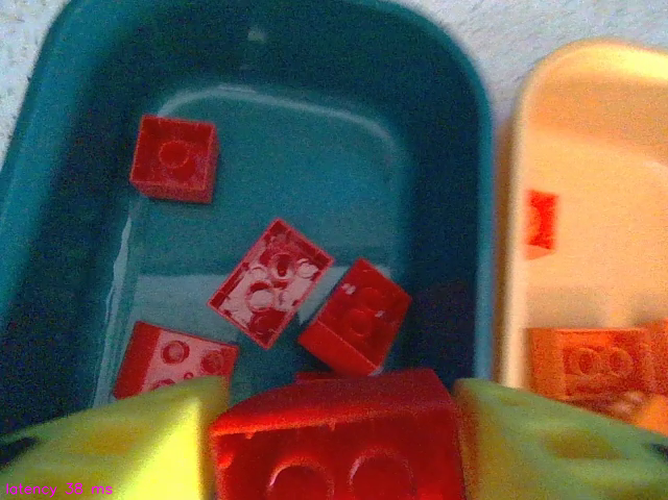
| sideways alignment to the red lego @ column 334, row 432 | 1 mm to the left |
